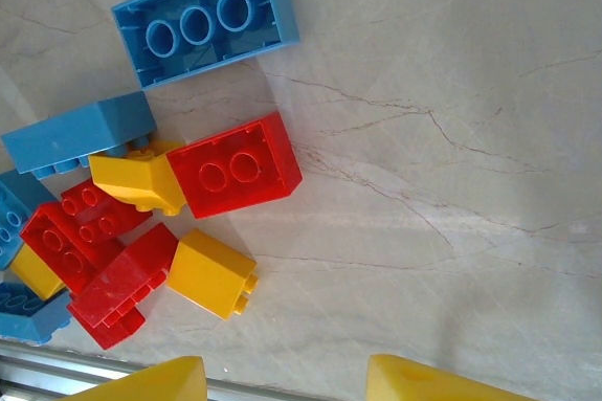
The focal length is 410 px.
If the wrist camera were aimed at the smaller blue brick near (8, 310), which way should it pan to aim at the yellow brick near (212, 273), right or left?
Answer: right
If the image is read out row by row starting from the top, is the smaller blue brick near (8, 310) reached before the blue lego near (212, 19)?
Answer: no
From the camera, which is not to the left of the other, the smaller blue brick near (8, 310) or the yellow brick near (212, 273)?
Answer: the yellow brick
